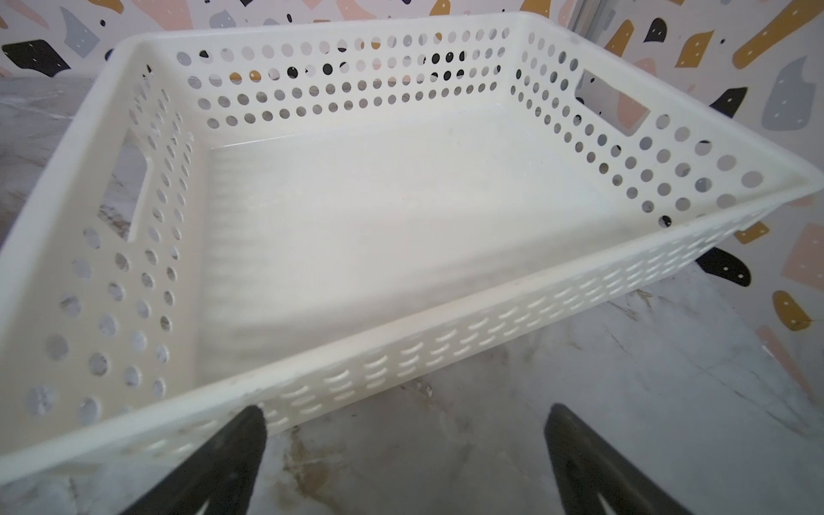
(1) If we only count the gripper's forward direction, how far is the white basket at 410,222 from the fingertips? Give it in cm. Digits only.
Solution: 14.5
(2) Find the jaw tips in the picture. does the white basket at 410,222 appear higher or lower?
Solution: Higher.
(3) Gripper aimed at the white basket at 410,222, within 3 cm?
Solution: Yep.
